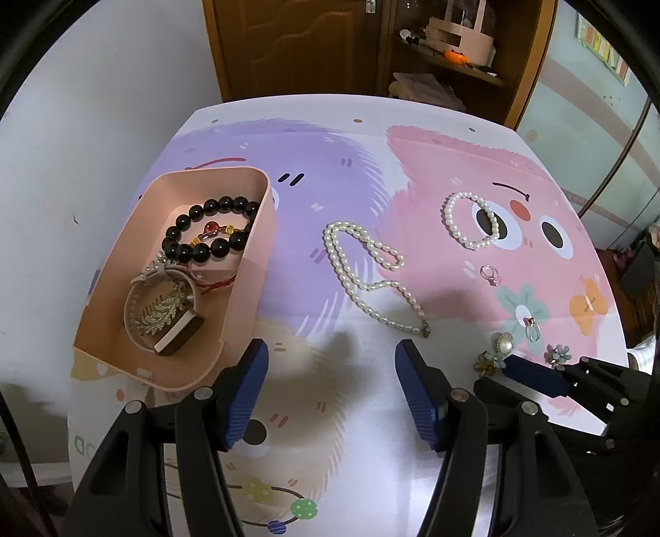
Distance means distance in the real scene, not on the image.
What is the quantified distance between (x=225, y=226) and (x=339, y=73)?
131.8 centimetres

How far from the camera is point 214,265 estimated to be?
0.188 metres

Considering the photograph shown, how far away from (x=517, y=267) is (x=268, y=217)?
236 mm

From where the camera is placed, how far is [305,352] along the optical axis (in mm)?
166

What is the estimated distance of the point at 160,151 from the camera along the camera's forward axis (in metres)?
0.728

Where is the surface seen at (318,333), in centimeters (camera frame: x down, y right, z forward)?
(3.7, -0.7, 17.3)

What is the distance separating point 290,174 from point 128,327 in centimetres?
21.2

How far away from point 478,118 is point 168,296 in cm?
58.0

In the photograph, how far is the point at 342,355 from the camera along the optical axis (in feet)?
0.544

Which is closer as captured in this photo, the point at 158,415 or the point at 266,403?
the point at 158,415

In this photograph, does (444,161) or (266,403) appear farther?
(444,161)

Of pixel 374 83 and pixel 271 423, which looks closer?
pixel 271 423

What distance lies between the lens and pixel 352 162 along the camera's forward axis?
0.263 m

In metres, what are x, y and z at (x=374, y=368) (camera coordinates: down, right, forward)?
(0.059, 0.031, 0.162)

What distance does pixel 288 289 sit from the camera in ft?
0.619

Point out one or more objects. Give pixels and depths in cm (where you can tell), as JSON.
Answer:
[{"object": "pink ring", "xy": [490, 274]}, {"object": "pink tray", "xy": [251, 264], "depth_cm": 15.8}, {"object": "wooden cabinet", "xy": [313, 45]}, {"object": "leaf brooch", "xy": [161, 313], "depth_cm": 15.7}, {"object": "pearl bracelet", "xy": [470, 220]}, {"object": "pearl necklace", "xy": [346, 270]}]

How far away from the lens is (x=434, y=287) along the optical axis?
0.191m

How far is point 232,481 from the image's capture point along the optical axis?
120mm
